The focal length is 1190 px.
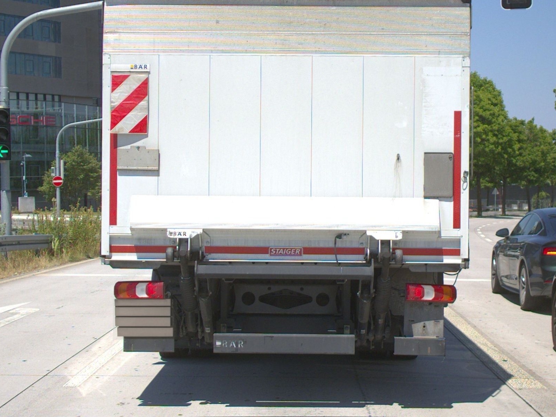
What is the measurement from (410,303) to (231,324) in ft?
4.98

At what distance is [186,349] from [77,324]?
12.9 feet

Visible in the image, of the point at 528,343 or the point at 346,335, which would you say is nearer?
the point at 346,335

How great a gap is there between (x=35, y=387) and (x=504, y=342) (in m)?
5.27

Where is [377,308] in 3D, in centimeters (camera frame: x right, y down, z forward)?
(86, 86, 1028)

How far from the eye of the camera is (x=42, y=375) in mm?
10206

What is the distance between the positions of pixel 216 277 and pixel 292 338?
2.10 meters

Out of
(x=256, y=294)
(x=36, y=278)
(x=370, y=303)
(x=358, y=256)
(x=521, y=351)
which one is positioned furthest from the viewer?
(x=36, y=278)

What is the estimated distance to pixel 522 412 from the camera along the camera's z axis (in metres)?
8.50

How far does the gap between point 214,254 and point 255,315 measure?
0.77 meters

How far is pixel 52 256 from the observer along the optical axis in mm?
24894

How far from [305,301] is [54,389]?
2.14m

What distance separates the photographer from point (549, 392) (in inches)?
369

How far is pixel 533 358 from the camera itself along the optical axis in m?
11.4

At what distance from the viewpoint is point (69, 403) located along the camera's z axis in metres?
8.67

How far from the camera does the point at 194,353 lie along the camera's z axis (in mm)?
10373

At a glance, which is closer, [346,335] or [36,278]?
[346,335]

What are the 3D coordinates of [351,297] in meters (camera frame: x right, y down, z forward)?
(0.52, 0.63, 8.41)

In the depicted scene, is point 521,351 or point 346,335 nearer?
point 346,335

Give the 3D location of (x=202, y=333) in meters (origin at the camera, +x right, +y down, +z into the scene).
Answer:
(-0.53, 0.88, 8.47)

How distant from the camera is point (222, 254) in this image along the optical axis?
803 cm

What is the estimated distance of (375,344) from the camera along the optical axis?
834 cm

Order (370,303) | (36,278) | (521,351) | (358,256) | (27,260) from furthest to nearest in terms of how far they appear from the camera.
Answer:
1. (27,260)
2. (36,278)
3. (521,351)
4. (370,303)
5. (358,256)
